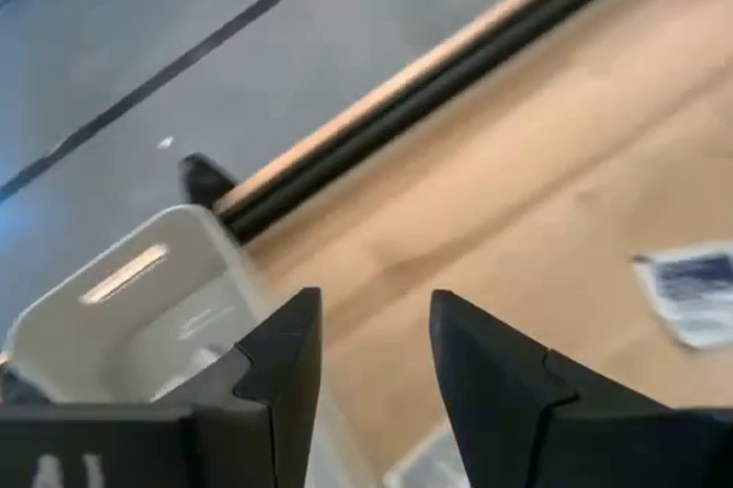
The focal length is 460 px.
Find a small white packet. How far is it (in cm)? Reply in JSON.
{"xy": [709, 295], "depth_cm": 23.2}
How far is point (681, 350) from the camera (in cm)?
22.7
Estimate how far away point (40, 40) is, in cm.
209.6
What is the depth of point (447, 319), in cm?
9.3
